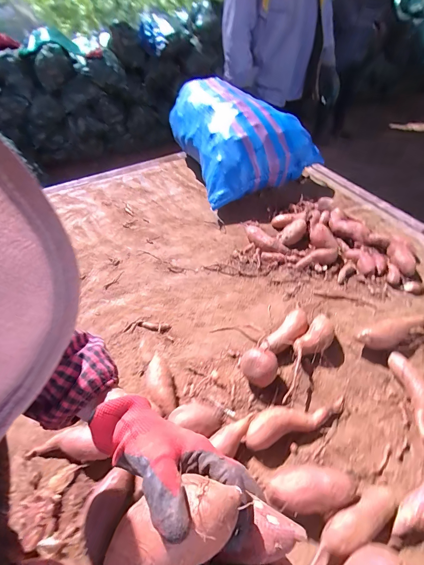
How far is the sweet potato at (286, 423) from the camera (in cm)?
52.2
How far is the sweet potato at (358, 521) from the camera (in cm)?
41.9
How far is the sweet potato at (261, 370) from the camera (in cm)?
57.4
